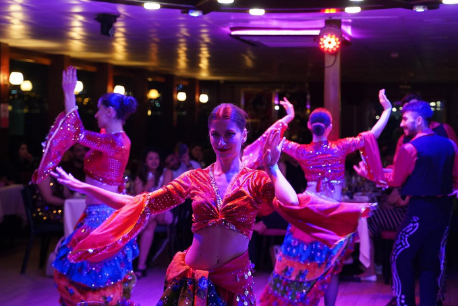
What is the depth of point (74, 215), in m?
6.22
